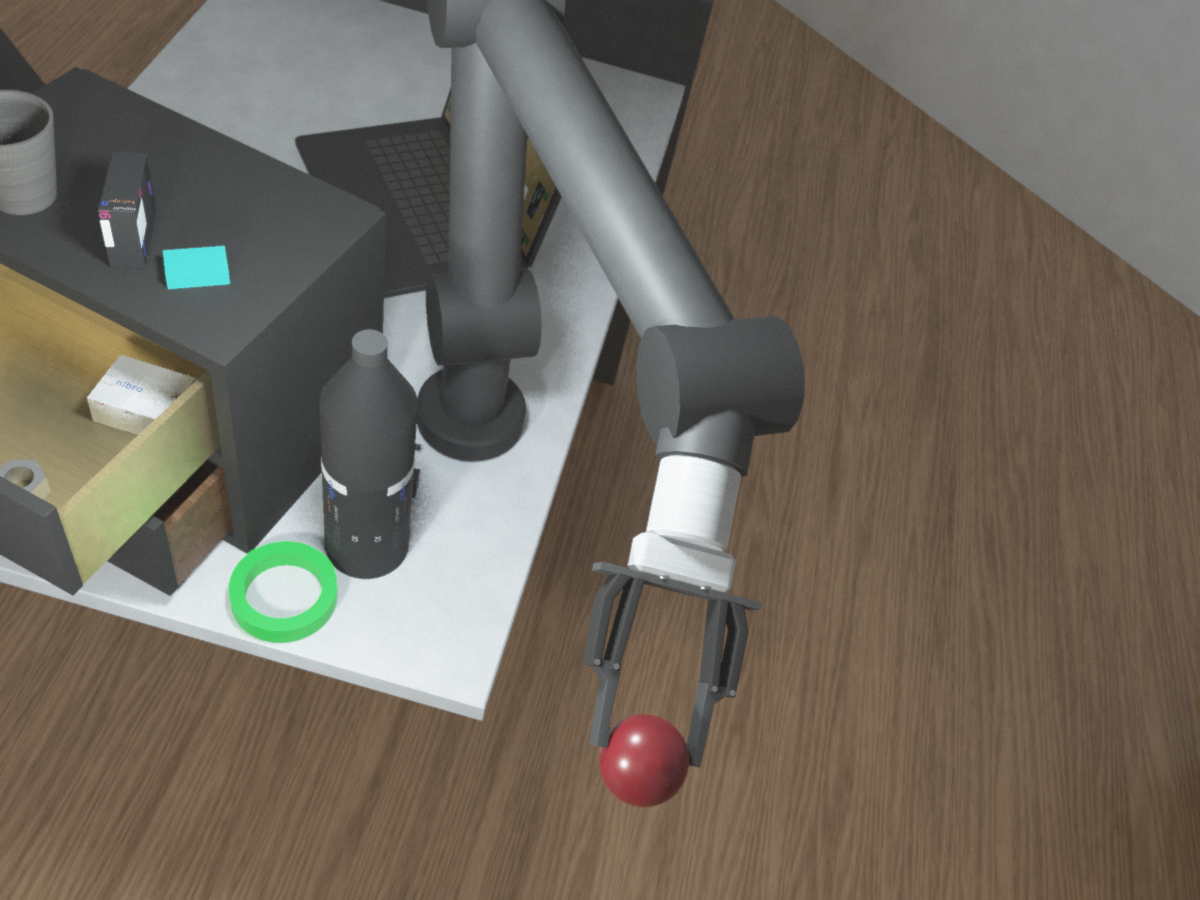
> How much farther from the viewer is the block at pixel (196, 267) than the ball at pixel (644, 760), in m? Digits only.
0.20
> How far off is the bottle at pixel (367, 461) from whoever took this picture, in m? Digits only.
1.04
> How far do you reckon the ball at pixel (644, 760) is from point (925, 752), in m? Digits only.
1.34
